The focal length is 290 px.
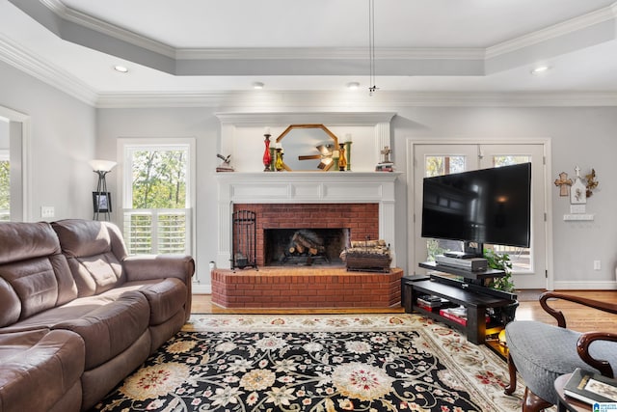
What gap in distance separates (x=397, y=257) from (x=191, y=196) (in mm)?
2838

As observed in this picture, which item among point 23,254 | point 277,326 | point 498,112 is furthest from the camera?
point 498,112

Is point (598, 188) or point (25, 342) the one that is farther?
point (598, 188)

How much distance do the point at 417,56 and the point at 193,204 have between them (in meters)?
3.26

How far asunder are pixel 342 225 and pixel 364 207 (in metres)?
0.37

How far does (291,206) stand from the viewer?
3.79 m

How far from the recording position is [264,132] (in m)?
3.74

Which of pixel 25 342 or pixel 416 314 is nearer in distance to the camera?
pixel 25 342

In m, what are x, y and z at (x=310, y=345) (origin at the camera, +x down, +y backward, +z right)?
(1.13, -2.34, 0.02)

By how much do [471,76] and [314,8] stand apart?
1.97 metres

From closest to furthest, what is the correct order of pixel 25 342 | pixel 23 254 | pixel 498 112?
pixel 25 342, pixel 23 254, pixel 498 112

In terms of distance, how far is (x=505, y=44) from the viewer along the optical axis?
121 inches

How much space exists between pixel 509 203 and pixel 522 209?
0.12 meters

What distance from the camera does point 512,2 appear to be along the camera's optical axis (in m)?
2.46

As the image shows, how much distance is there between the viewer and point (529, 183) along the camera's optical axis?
90.4 inches

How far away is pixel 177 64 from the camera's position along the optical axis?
324 centimetres

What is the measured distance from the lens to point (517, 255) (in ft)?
12.5

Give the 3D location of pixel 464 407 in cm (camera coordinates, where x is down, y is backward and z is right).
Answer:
(113, -162, 87)

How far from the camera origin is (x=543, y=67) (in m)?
3.08

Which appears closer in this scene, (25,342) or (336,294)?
(25,342)

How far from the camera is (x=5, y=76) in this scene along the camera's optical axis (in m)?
2.65

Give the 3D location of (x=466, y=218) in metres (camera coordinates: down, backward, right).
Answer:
(0.12, -2.80, 1.52)

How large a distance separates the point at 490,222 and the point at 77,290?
347 cm
